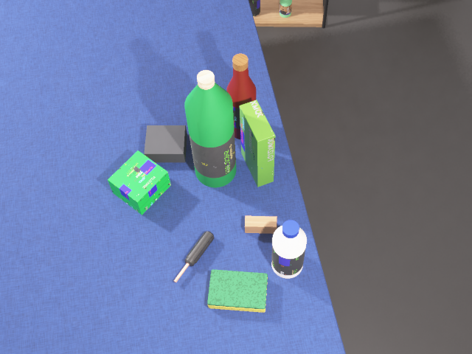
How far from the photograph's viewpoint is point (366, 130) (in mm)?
2282

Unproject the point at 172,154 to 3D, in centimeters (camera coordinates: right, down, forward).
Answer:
(-13.3, -4.7, 137.4)

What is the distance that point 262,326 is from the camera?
1215mm

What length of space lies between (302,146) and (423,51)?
0.64 metres

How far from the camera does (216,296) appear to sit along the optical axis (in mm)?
1223

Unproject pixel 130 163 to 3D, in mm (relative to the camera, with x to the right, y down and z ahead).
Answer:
(-216, -28, 1337)

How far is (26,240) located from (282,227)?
52.9cm

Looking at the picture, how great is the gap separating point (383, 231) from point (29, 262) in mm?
1184

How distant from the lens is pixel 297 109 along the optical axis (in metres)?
2.34

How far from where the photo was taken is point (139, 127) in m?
1.45

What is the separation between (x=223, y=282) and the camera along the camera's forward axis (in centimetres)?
123.6

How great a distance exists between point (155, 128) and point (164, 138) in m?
0.03

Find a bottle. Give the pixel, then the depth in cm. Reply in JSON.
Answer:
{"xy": [288, 249], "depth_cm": 115.9}

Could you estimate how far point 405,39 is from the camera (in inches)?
97.91

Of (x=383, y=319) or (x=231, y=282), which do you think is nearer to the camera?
(x=231, y=282)

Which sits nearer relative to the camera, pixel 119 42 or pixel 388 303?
pixel 119 42

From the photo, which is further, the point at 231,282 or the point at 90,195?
the point at 90,195

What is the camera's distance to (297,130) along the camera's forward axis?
7.514 feet
